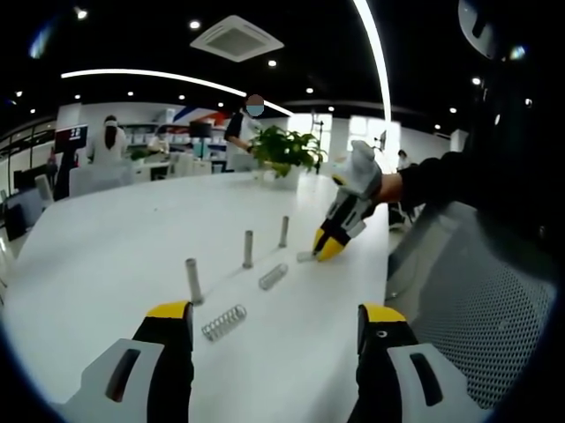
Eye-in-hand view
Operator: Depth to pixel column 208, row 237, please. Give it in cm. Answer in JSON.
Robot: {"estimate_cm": 35.7}
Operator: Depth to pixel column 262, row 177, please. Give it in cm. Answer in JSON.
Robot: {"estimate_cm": 94.2}
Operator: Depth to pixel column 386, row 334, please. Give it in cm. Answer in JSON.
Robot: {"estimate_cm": 6.7}
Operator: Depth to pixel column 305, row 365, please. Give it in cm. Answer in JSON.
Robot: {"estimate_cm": 13.0}
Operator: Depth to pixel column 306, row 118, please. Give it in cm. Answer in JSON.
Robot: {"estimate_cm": 485.1}
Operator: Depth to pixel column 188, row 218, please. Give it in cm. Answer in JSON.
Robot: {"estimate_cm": 44.2}
